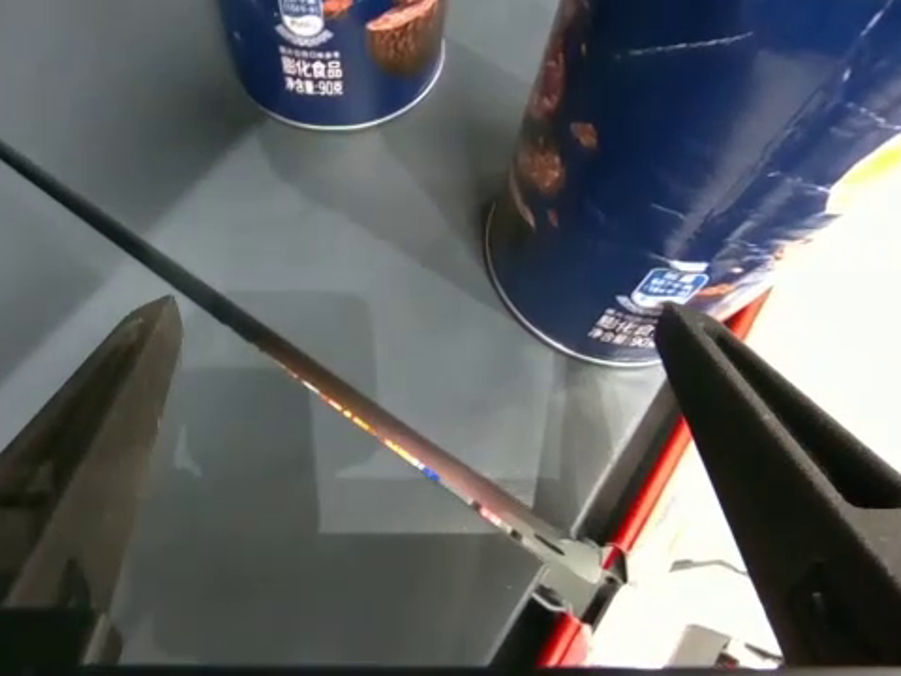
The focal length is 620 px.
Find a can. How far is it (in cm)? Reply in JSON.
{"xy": [336, 59], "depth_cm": 16.9}
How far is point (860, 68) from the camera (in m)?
0.08
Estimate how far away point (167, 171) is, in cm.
18.5
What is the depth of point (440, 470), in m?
0.15
